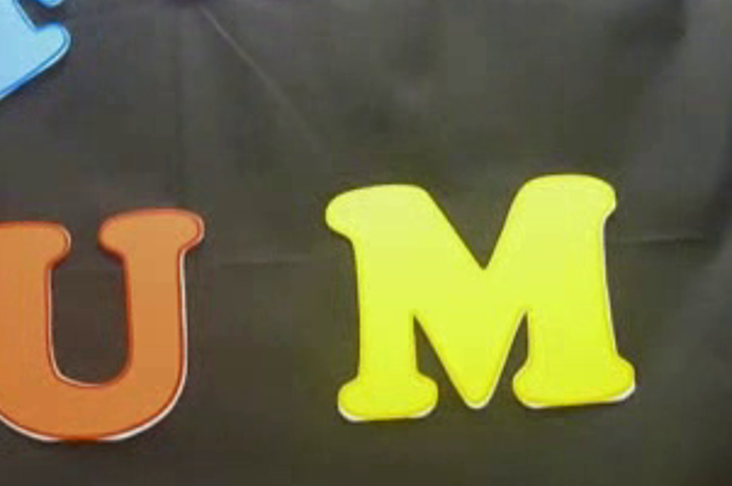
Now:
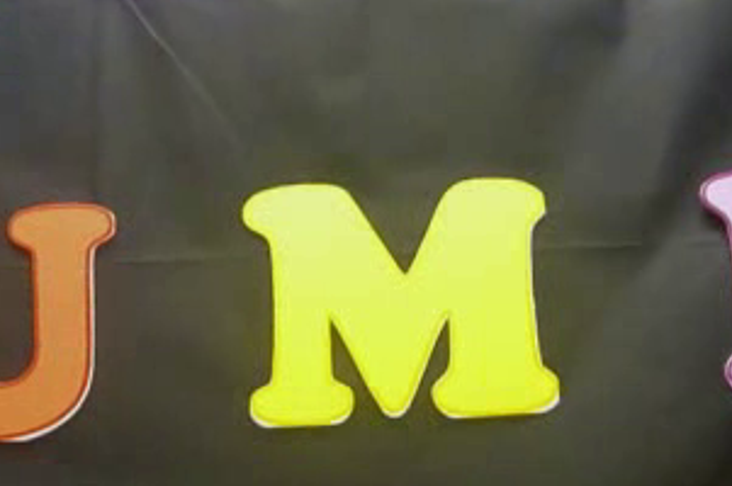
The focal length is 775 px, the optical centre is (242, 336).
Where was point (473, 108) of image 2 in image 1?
[541, 107]
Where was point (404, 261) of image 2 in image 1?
[483, 257]
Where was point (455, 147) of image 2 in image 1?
[527, 145]
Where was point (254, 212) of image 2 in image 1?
[336, 214]
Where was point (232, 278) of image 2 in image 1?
[318, 278]
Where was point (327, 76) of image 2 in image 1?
[401, 80]
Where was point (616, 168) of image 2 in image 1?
[682, 162]
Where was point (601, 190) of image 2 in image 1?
[669, 184]
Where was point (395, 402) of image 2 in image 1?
[477, 394]
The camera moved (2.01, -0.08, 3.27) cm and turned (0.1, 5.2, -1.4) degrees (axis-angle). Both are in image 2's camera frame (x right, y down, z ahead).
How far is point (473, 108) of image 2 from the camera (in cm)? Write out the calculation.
Same point in image 1: (541, 107)
Lens distortion: too large to triangulate
Depth by eye ≈ 77.4 cm
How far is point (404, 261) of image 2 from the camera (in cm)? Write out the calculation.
Same point in image 1: (483, 257)
Lens distortion: too large to triangulate
Depth by eye ≈ 78.3 cm
